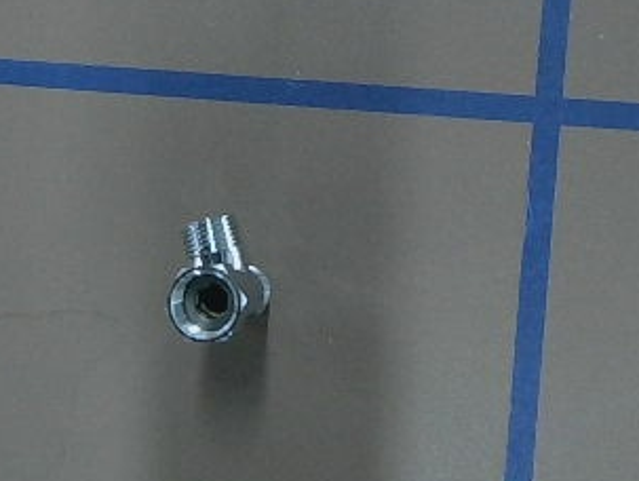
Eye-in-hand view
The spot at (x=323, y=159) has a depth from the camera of 14 in.
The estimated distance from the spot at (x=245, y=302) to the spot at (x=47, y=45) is 5 in.
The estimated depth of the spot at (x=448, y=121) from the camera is 14 in.
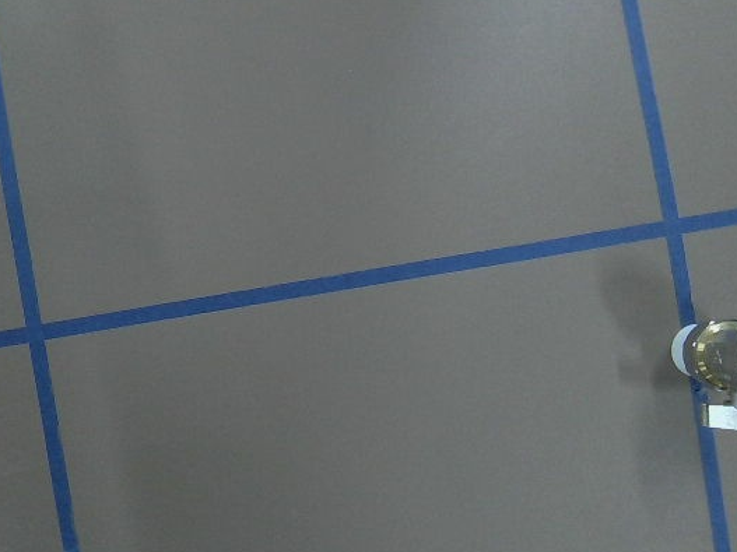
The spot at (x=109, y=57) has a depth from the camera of 16 in.
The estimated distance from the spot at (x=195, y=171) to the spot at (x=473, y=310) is 8 in.
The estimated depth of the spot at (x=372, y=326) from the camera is 16 in.
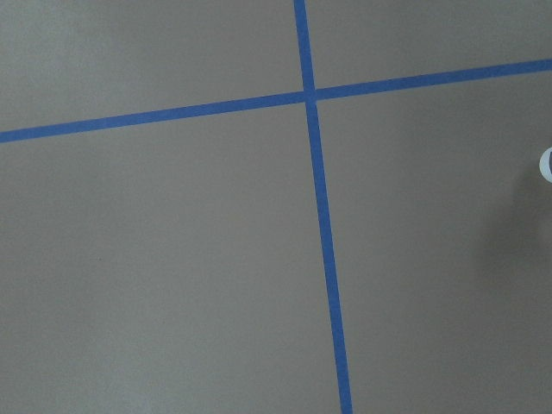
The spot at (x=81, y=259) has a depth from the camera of 15 in.
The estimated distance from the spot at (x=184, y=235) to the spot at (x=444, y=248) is 9 in.
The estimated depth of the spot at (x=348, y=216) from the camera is 14 in.
